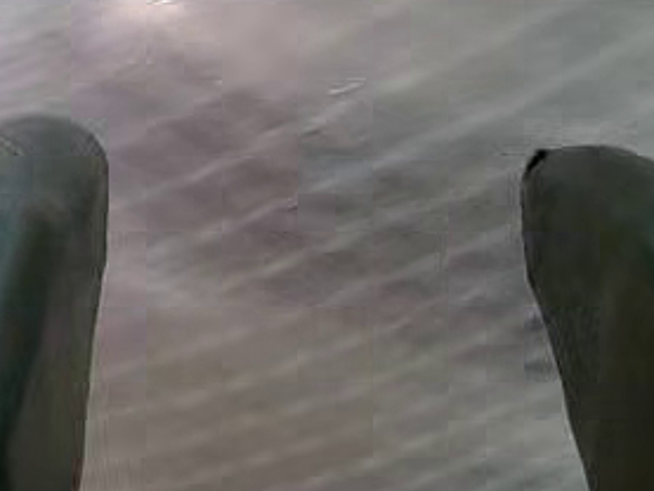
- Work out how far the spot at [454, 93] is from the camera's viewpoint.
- 0.122 meters
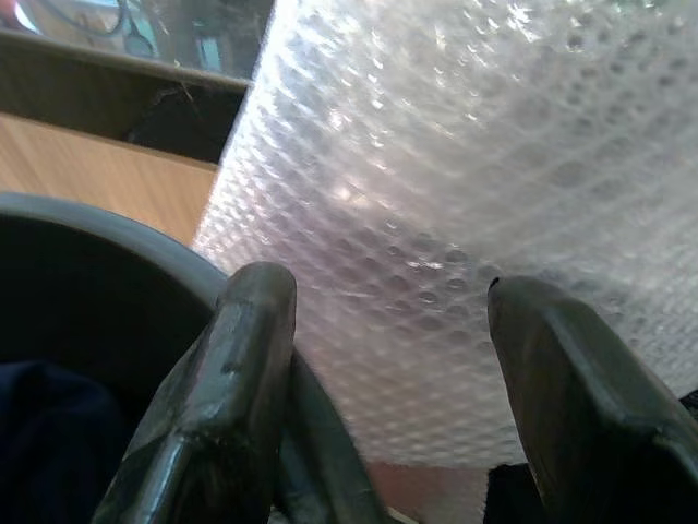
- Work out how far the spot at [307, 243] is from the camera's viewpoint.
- 0.145 meters
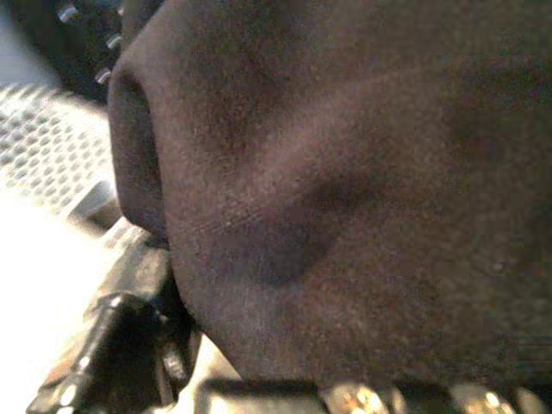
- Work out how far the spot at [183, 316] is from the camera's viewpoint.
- 0.066 meters
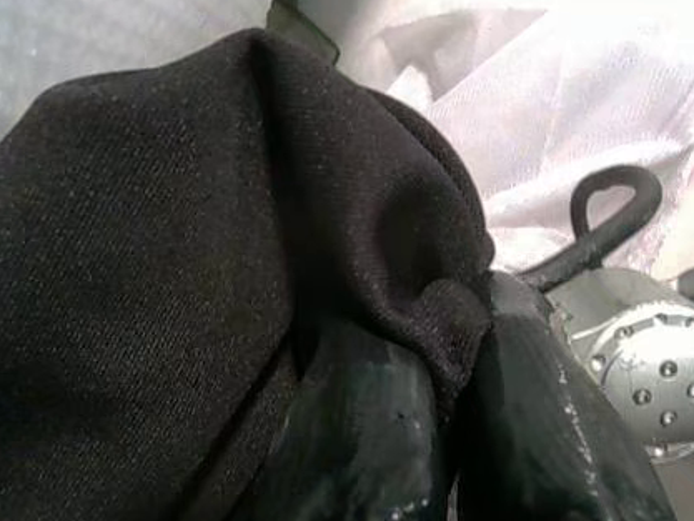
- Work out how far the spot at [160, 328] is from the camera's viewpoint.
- 0.077 meters
